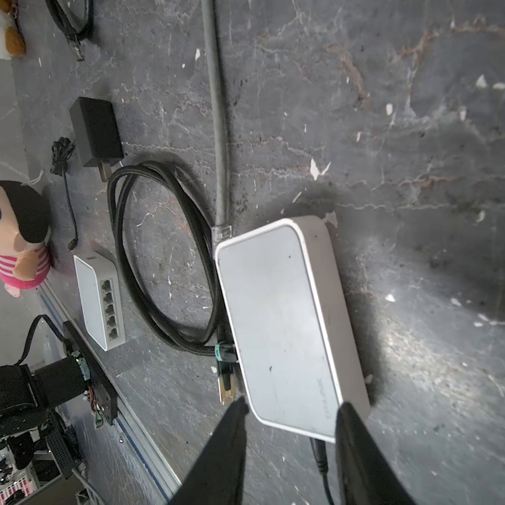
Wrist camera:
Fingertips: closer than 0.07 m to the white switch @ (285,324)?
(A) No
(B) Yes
B
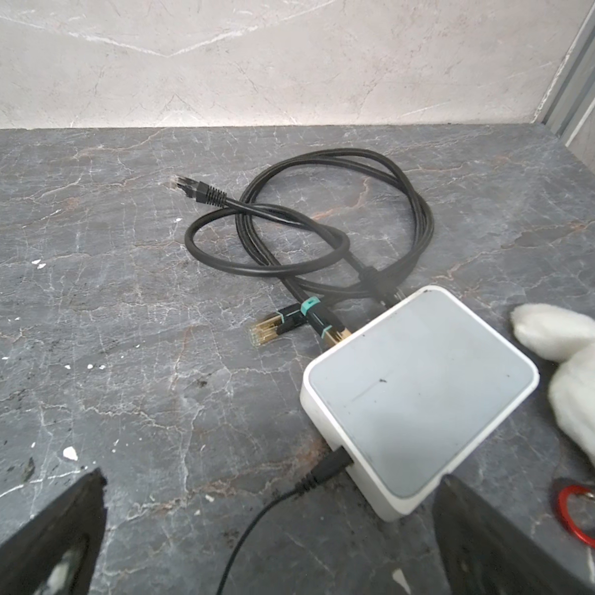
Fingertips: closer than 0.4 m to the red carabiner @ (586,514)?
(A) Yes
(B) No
A
